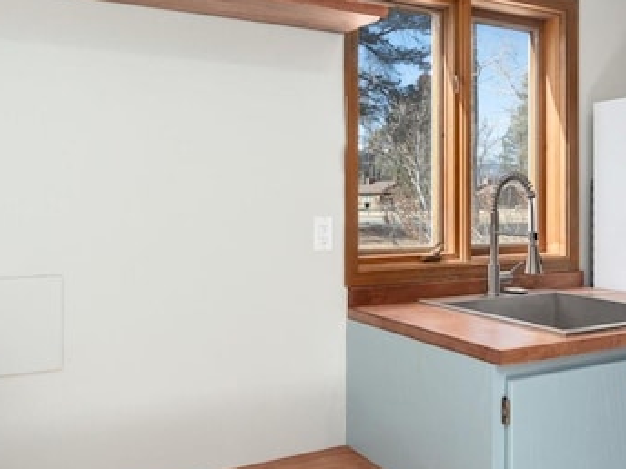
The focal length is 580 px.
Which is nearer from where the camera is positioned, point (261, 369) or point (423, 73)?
point (261, 369)

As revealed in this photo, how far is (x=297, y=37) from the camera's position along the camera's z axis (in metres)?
1.90

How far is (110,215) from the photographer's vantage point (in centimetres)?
160

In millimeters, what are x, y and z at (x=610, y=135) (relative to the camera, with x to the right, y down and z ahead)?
(1197, -406, 2578)

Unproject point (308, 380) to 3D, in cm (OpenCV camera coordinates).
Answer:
(-2, 49, 196)

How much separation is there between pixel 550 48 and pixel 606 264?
0.95 metres

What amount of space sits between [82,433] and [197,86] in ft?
3.48

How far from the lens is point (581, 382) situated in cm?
164

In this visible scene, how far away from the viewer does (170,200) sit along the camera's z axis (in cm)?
169

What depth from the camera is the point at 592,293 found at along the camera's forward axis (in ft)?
8.10

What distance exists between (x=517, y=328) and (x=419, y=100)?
1008mm

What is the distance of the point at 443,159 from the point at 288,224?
0.80m

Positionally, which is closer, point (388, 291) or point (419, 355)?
point (419, 355)

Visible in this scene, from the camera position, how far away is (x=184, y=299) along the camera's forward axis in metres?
1.72

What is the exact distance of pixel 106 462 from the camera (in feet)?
5.24

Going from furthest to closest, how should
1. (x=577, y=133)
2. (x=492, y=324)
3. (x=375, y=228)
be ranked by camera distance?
(x=577, y=133), (x=375, y=228), (x=492, y=324)

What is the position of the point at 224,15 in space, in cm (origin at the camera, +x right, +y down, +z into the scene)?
(-27, -66, 174)

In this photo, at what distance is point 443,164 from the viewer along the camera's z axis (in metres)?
2.38

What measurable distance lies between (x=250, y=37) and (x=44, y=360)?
114 cm

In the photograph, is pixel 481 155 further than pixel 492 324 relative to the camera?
Yes

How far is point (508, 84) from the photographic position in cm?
264

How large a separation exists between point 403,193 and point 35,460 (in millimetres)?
1565

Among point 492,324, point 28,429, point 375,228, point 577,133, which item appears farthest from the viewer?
point 577,133
